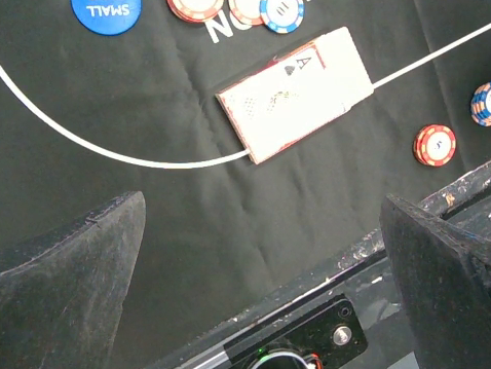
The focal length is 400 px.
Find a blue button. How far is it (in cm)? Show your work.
Location: (106, 1)
Edges: (71, 0), (141, 0)
Span in pixels = 141 - 71 = 70 px
True span: about 5.0 cm
Distance = focal length * true span / span in pixels = 400 * 5.0 / 70 = 28.6 cm
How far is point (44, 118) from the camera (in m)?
0.30
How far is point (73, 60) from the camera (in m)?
0.30
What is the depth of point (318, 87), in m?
0.34
